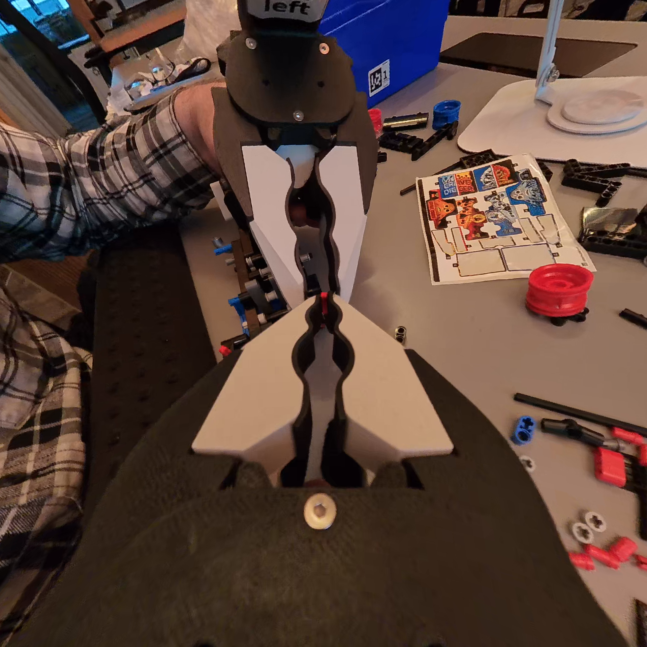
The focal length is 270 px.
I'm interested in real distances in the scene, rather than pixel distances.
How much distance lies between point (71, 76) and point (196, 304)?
7.245 ft

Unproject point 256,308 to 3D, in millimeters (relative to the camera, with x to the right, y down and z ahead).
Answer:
(-45, -10, 183)

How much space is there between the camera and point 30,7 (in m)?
3.870

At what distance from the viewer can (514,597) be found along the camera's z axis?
0.132 ft

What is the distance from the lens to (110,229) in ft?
1.047

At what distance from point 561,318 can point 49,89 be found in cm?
678.5

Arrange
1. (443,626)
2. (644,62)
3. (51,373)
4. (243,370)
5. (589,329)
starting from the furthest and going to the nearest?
(644,62) → (51,373) → (589,329) → (243,370) → (443,626)

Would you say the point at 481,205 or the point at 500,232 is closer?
the point at 500,232

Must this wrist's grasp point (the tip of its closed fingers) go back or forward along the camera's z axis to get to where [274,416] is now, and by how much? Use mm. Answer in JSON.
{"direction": "back", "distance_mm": 81}

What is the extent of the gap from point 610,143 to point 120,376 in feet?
1.559

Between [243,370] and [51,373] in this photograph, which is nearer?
[243,370]

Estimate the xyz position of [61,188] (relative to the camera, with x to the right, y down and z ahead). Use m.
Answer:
(-0.260, -0.134, 0.269)

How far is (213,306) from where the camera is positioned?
0.264m

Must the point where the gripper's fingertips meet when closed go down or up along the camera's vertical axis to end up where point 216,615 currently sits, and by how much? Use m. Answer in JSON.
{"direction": "down", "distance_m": 0.056}

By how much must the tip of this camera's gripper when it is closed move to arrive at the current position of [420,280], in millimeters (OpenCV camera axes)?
(79, -21, 71)

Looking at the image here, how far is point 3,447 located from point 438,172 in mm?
414

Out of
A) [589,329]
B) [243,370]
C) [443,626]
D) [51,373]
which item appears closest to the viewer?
[443,626]

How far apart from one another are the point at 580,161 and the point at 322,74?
0.829 feet

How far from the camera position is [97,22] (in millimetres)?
1670

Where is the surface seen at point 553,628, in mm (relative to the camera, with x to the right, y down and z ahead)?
(32, 42, 38)

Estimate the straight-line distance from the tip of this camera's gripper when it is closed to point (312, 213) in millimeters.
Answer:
75

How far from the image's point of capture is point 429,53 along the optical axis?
41.9 cm

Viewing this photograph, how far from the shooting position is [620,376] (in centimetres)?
15.3

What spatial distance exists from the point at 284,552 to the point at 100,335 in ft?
0.938

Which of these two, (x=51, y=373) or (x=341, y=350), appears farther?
(x=51, y=373)

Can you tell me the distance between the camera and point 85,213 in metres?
0.293

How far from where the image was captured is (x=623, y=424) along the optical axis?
0.138m
